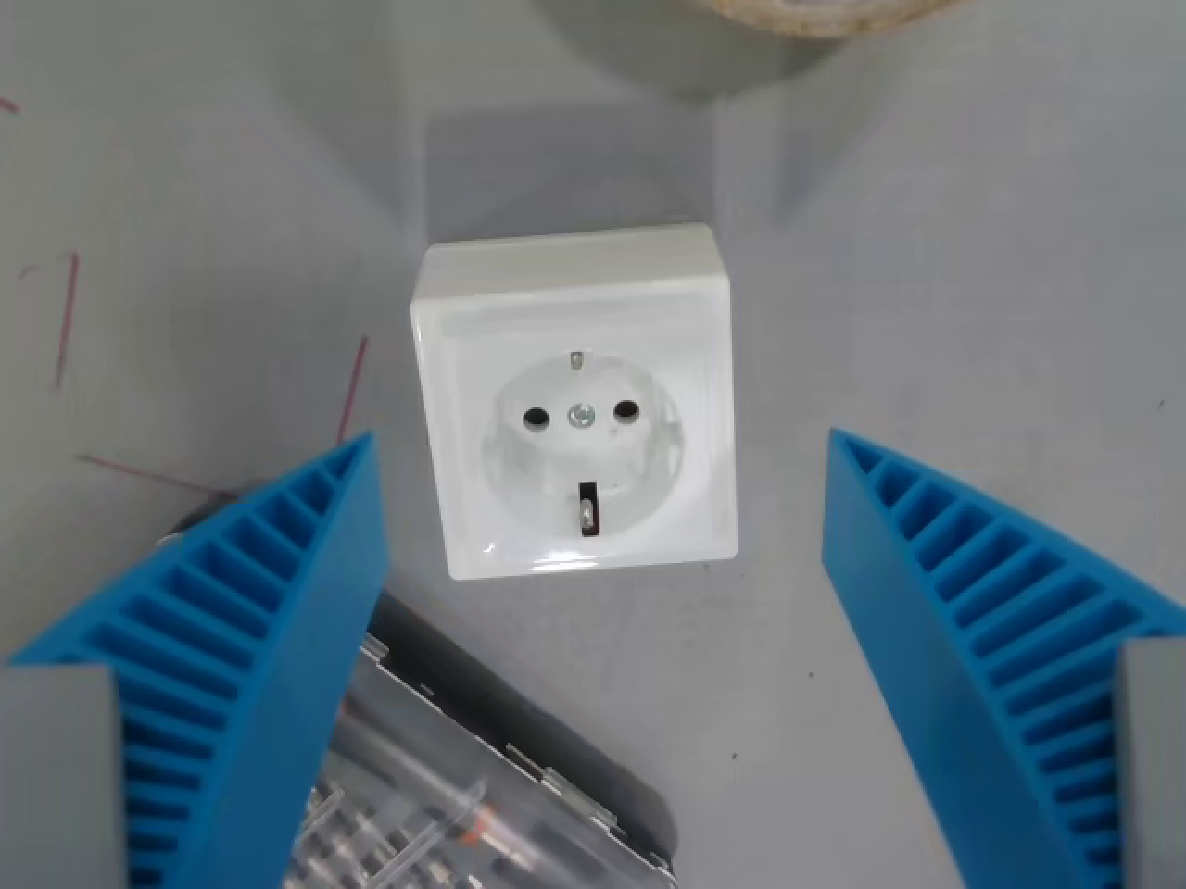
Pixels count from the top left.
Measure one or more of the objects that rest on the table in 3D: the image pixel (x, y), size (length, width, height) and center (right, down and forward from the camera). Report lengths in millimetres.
white power socket: [577, 389]; [61, 60, 51]; [-3, -12, 242] mm

